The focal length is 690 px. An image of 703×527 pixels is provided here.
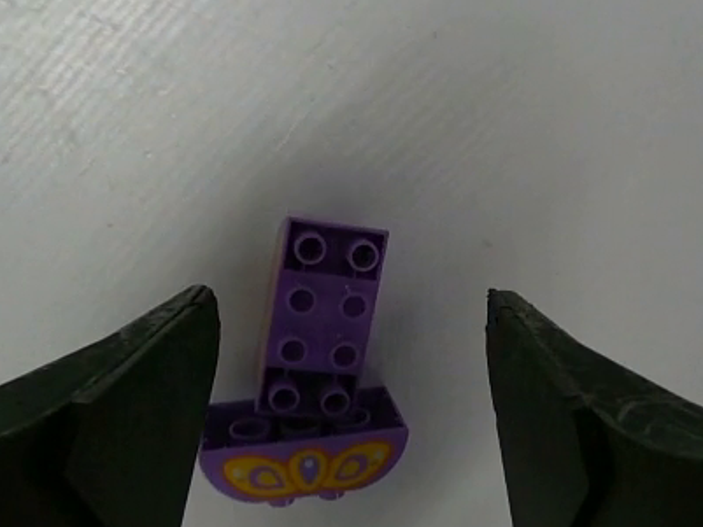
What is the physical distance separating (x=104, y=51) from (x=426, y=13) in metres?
0.10

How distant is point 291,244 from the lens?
0.682 feet

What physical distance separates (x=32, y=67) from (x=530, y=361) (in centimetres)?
16.9

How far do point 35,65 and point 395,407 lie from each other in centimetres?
15.3

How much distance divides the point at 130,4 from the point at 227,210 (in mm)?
68

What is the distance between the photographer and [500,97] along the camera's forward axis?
0.23m

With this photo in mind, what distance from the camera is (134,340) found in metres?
0.11

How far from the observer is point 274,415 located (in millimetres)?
229

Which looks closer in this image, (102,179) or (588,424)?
(588,424)

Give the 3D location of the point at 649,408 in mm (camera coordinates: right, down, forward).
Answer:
(35, 17, 81)

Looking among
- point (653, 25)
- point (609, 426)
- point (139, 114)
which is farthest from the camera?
point (653, 25)

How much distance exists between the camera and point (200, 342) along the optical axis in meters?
0.14

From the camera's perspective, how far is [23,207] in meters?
0.21

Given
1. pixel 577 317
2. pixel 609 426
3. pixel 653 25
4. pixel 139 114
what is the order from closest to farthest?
pixel 609 426
pixel 139 114
pixel 653 25
pixel 577 317

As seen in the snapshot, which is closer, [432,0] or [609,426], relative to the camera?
[609,426]

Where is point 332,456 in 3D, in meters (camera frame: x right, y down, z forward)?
(-0.006, 0.058, 0.212)

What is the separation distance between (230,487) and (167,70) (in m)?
0.13

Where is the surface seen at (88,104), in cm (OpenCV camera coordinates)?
(-7.8, -4.7, 20.4)

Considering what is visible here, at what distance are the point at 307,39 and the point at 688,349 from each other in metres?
0.19

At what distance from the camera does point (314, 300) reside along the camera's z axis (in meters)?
0.21

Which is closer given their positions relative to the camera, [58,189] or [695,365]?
[58,189]

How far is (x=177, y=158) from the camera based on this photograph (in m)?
0.21

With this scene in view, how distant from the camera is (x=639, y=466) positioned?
61 mm
